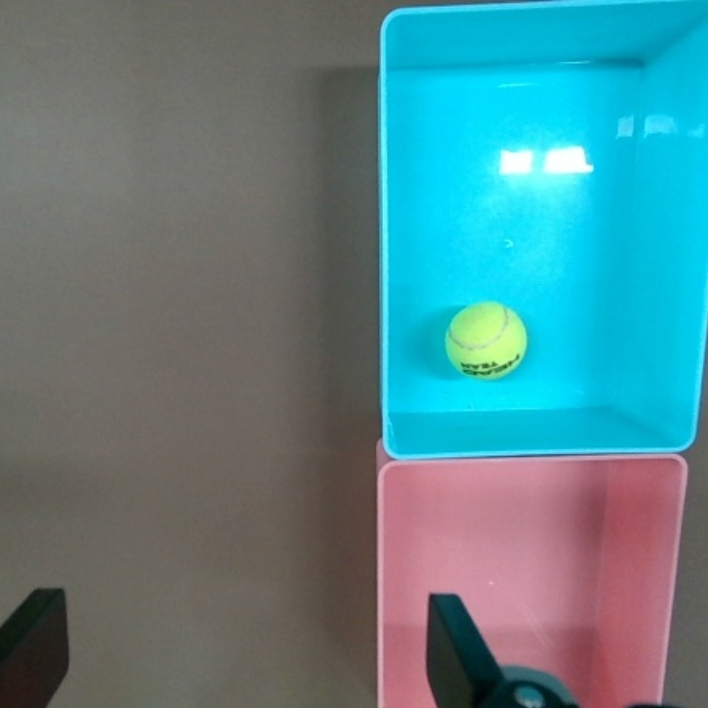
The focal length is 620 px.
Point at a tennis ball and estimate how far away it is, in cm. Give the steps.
Position in the image: (484, 342)
Edges: (445, 340), (526, 340)
Apparent size = 526 - 445 = 81 px
Actual size ≈ 6.5 cm
Depth = focal length × actual size / apparent size = 620 × 6.5 / 81 = 49.8 cm
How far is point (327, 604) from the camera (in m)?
0.61
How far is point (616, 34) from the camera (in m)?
0.45
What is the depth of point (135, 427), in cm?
57.3
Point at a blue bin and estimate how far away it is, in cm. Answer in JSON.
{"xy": [554, 130], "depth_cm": 51.4}
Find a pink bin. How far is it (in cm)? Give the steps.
Position in the image: (554, 548)
Edges: (380, 606), (670, 606)
Apparent size = 670 - 380 = 290 px
Actual size ≈ 25.0 cm
Depth = focal length × actual size / apparent size = 620 × 25.0 / 290 = 53.4 cm
